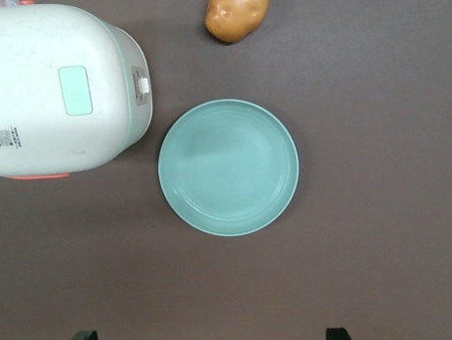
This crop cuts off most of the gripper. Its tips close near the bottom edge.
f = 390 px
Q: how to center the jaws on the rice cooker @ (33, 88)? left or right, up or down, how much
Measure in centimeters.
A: left by 18.5, then up by 12.4
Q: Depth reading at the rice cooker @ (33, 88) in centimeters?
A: 35.5
